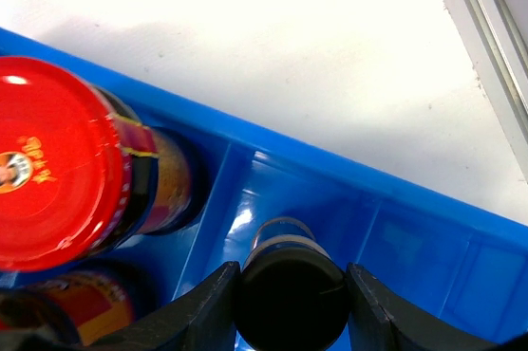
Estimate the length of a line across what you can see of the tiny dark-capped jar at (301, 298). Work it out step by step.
Actual size ≈ 3.8 cm
Endpoints: (234, 298), (348, 298)
Apparent size = 348 - 234 = 114 px
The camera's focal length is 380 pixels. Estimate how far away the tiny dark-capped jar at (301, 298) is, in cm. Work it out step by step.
Depth = focal length · actual size / apparent size = 380 · 3.8 / 114 = 12.7 cm
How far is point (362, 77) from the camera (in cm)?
24.8
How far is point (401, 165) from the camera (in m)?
0.25
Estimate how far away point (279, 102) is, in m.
0.25
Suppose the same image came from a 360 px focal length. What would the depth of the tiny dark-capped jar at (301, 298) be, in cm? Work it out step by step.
Depth = focal length · actual size / apparent size = 360 · 3.8 / 114 = 12.0 cm
